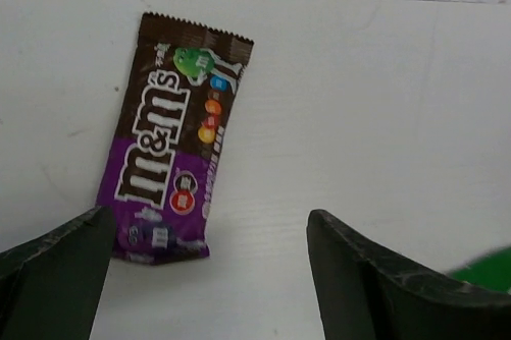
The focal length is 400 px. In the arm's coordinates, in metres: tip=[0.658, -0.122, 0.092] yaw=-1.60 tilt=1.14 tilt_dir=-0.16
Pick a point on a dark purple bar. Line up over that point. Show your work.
Dark purple bar: pixel (174, 137)
Spot straight below the gripper: (187, 228)
Gap right in the image ≈ -0.007 m
Gap up in the image ≈ 0.044 m
Image right, in the arm's axes = (cos(yaw), sin(yaw)) = (cos(-1.60), sin(-1.60)) = (-0.029, -1.000)
Image up, in the arm's axes = (-sin(yaw), cos(yaw)) = (1.000, -0.029)
Move = gap right × image right + gap up × image up = -0.007 × (-0.029, -1.000) + 0.044 × (1.000, -0.029) = (0.044, 0.006) m
Goal = tip + move = (0.658, -0.122) + (0.044, 0.006) = (0.702, -0.116) m
Length of the move = √(0.044² + 0.006²) = 0.044 m
Lined up to begin with (within 0.02 m)? 0.044 ≥ 0.02, so no
